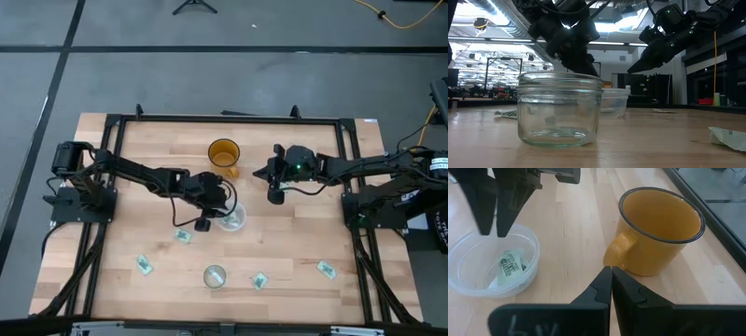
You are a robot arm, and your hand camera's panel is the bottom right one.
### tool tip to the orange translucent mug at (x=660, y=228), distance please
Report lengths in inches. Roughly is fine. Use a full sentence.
The straight-line distance between the gripper tips and the orange translucent mug at (x=660, y=228) is 7in.

